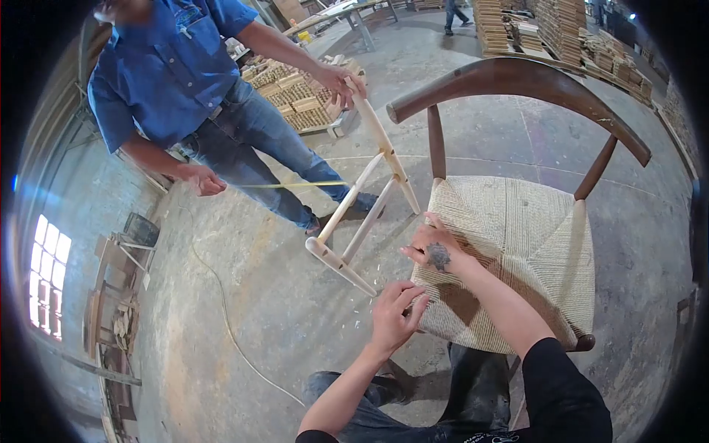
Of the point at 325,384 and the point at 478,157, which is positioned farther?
the point at 478,157

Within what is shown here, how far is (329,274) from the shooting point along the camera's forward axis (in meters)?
1.097

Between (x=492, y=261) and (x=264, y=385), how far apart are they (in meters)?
1.243

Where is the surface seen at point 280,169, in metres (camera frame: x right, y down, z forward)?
(-0.759, -0.589, 1.970)

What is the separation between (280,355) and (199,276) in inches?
45.97

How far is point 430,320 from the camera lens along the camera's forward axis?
1.395 feet

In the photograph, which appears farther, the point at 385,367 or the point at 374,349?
the point at 385,367

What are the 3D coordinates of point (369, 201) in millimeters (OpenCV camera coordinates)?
(39, -158, 1136)

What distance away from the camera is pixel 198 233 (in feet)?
6.088

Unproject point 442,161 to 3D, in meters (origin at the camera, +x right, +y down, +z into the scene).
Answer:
(0.197, -0.174, 0.510)

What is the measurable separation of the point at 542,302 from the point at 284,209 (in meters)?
0.992

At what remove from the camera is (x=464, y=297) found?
429 millimetres

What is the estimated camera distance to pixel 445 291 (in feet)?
1.454

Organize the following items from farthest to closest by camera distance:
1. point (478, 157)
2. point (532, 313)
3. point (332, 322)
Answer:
point (478, 157), point (332, 322), point (532, 313)

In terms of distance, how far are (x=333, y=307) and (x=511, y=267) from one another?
2.608 feet

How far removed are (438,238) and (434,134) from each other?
220 mm

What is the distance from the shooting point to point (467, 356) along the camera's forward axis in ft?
1.505

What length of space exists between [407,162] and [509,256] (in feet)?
2.815

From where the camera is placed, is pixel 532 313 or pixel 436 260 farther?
pixel 436 260

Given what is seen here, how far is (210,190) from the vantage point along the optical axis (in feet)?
1.683

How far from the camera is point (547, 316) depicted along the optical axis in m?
0.335

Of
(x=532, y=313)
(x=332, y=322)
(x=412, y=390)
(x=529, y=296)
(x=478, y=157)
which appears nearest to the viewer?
(x=532, y=313)

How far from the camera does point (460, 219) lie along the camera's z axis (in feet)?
1.639
